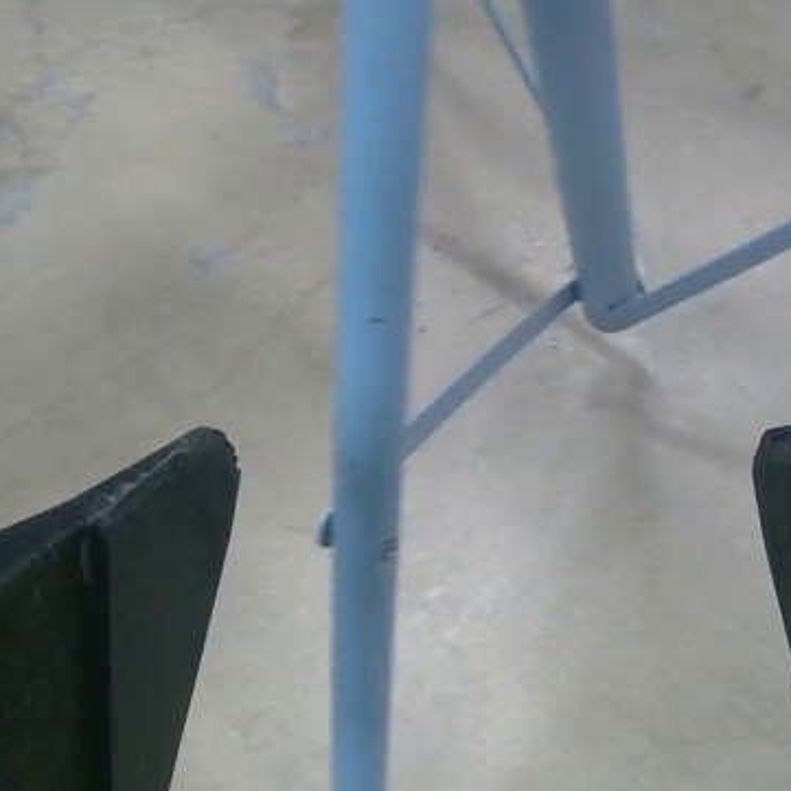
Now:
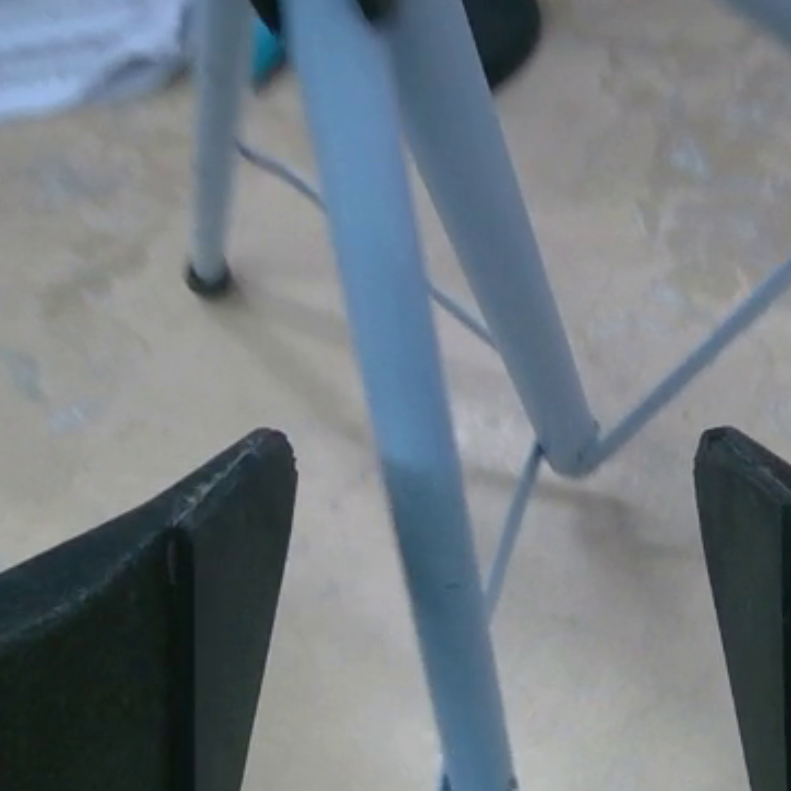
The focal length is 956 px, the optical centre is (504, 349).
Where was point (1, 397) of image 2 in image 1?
[239, 103]
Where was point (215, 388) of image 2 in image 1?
[459, 136]
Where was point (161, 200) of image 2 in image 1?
out of view
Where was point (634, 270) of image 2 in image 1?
out of view
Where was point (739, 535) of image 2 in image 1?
on the gripper
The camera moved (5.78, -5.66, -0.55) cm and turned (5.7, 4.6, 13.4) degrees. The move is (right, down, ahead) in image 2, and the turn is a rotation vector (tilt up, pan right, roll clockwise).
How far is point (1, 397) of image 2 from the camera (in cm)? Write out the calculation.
Same point in image 1: (239, 103)
Lens distortion: small
With the camera's turn undone = (239, 103) rotated by (-5.7, -4.6, -13.4) degrees = (120, 273)
Shift in y = 273 - 397 = -124 px
Pixels from centre = 273 - 349 = -76 px
Depth = (focal length * move down - pixels from centre * move ahead) / shift = (956 * (-5.66) - (-76) * (-0.55)) / (-124) = (-5410.96 - 41.8) / (-124) = -5452.76 / (-124) = 44.0 cm
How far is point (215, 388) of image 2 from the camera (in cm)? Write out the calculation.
Same point in image 1: (459, 136)
Lens distortion: small
With the camera's turn undone = (459, 136) rotated by (-5.7, -4.6, -13.4) degrees = (347, 257)
Shift in x = 347 - 215 = 132 px
Pixels from centre = 347 - 504 = -157 px
Depth = (focal length * move right - pixels from centre * move ahead) / shift = (956 * 5.78 - (-157) * (-0.55)) / 132 = (5525.68 - 86.35) / 132 = 5439.33 / 132 = 41.2 cm
